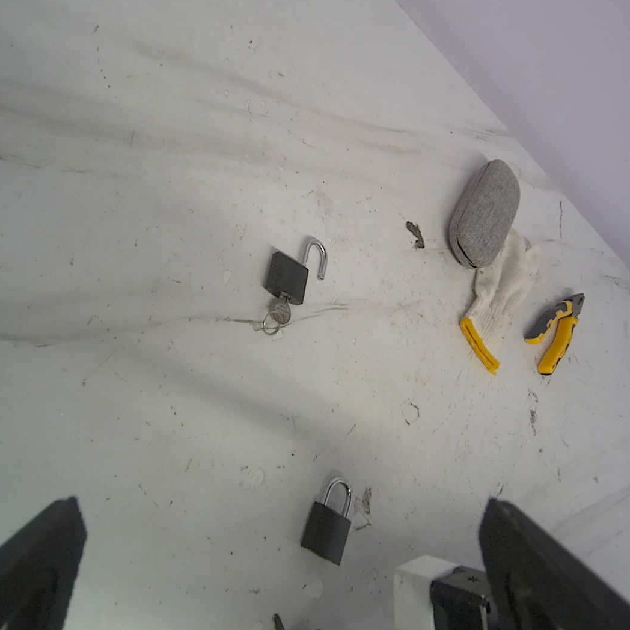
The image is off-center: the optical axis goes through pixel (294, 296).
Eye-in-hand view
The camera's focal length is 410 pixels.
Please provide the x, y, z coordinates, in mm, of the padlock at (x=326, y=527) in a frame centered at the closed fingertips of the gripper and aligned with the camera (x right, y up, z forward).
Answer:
28, -98, 184
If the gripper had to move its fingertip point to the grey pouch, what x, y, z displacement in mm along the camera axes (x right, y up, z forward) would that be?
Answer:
206, 119, 338
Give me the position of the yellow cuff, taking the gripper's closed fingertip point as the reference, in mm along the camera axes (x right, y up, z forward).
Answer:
191, 22, 333
